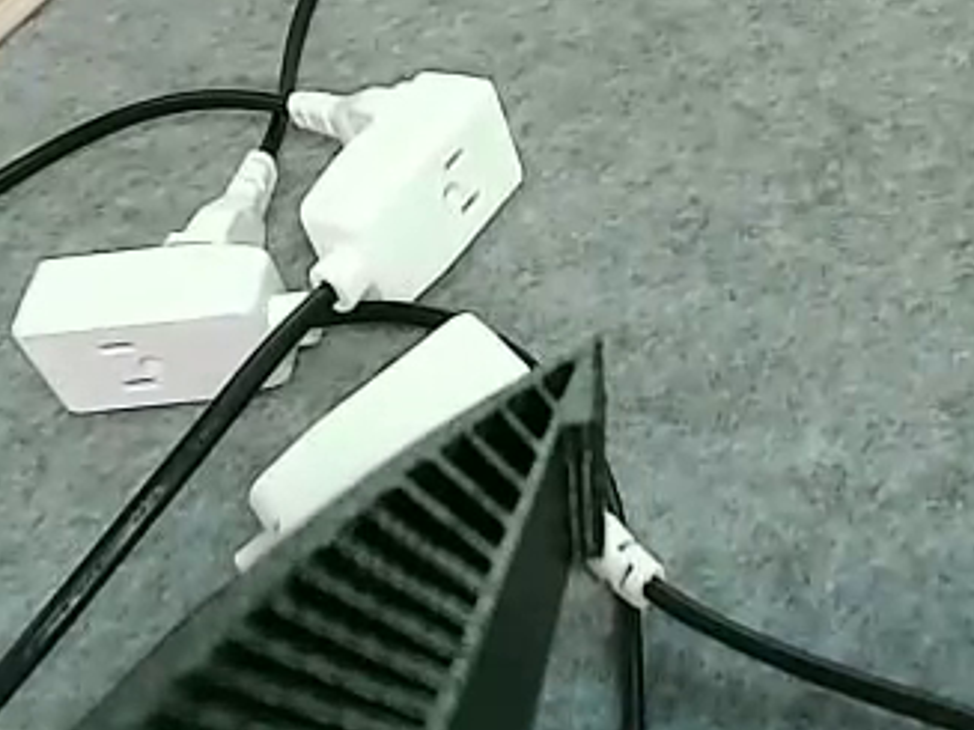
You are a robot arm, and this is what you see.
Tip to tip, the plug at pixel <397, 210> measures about 5 cm.
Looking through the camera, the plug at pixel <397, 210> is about 27 cm away.
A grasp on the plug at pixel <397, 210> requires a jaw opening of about 3 cm.
